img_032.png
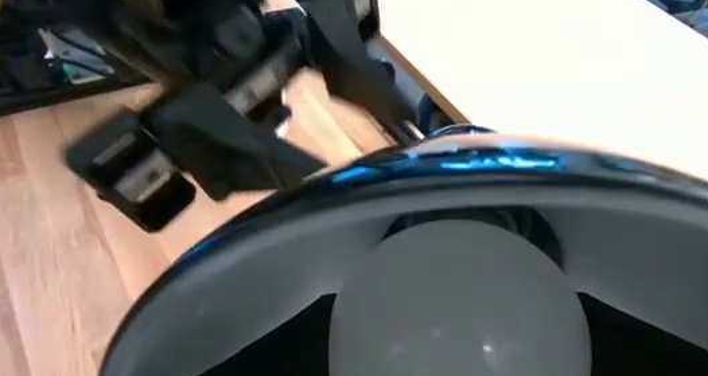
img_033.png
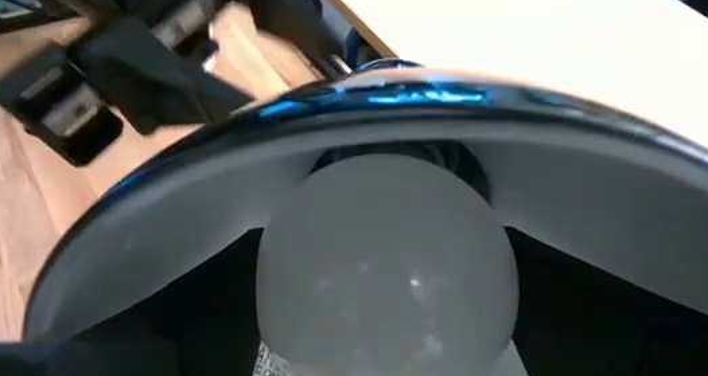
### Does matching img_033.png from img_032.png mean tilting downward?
Yes

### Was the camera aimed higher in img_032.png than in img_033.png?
Yes

